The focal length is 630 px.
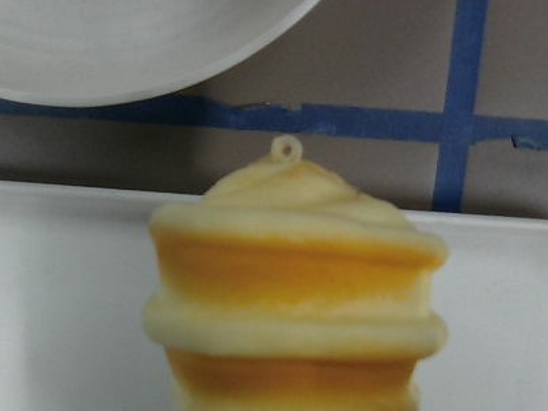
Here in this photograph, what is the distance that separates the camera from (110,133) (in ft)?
0.683

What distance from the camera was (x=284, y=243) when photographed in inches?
5.12

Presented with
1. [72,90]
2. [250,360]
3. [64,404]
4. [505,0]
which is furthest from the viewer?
[64,404]

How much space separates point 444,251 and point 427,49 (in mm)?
81

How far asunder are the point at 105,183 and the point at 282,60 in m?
0.072

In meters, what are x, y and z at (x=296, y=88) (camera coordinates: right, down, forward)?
(0.007, -0.038, 0.207)

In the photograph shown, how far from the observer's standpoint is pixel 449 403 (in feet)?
0.758

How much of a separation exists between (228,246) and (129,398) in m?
0.125

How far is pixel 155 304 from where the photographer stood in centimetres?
13.7

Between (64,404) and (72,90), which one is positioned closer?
(72,90)

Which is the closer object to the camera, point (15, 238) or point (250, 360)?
point (250, 360)

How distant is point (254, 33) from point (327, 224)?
72mm

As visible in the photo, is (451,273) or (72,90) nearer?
(72,90)

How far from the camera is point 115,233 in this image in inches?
8.42

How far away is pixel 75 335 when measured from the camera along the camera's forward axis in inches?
8.71

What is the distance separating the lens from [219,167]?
211mm

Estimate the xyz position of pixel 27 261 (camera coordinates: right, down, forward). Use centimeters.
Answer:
(-8.6, 1.9, 21.5)

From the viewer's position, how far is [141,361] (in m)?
0.224

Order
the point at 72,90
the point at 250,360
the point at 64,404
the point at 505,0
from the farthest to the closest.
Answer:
the point at 64,404
the point at 505,0
the point at 72,90
the point at 250,360

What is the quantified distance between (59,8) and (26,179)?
57mm

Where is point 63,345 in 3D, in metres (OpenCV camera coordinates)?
(-0.076, 0.050, 0.222)

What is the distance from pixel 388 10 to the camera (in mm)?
203

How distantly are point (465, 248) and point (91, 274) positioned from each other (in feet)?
0.425
